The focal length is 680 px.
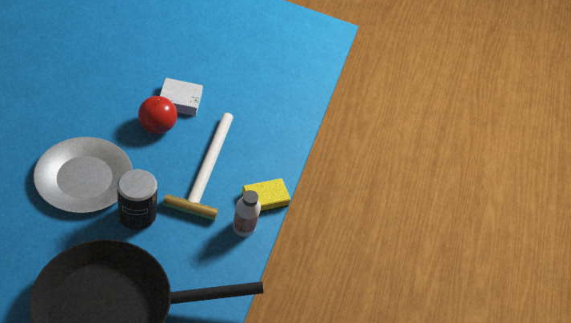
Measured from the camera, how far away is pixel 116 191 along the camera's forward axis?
4.521 feet

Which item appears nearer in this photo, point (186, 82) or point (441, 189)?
point (186, 82)

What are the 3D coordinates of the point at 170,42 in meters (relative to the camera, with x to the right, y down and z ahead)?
(-0.284, -0.294, 1.688)

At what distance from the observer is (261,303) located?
7.002 ft

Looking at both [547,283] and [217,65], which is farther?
[547,283]

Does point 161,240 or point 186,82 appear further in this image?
point 186,82

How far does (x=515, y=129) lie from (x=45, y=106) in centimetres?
199.5

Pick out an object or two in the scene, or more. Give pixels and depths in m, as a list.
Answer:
- can [137, 199]: 1.261 m
- box [182, 95]: 1.547 m
- pan [109, 300]: 1.240 m
- bottle [246, 214]: 1.317 m

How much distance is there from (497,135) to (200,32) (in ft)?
5.034

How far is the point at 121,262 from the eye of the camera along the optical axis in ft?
4.222

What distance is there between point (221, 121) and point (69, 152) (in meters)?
0.332

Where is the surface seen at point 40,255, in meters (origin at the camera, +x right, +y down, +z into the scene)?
(-0.459, 0.176, 1.277)

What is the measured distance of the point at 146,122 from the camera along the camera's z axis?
4.769 feet

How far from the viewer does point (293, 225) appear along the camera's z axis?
2.336m

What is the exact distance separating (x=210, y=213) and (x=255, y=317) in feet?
2.717

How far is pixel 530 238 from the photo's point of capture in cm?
247.6

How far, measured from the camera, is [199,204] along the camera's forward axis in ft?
4.517

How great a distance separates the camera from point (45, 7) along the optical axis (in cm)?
168.9
